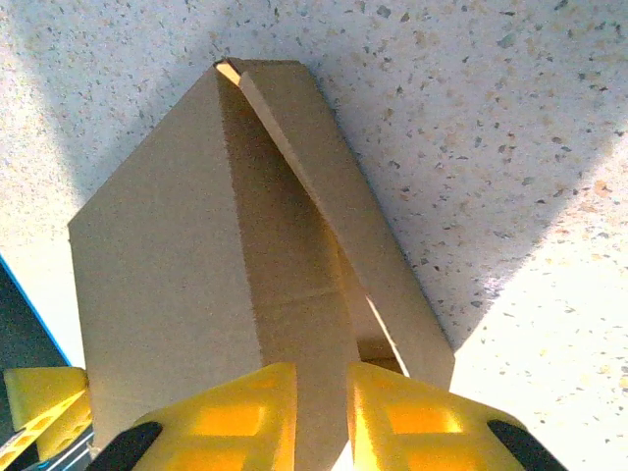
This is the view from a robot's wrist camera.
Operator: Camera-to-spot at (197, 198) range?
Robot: 13.3 cm
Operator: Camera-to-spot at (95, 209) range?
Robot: 20.3 cm
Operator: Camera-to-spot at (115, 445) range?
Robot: 5.8 cm
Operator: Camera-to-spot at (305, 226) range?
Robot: 13.7 cm
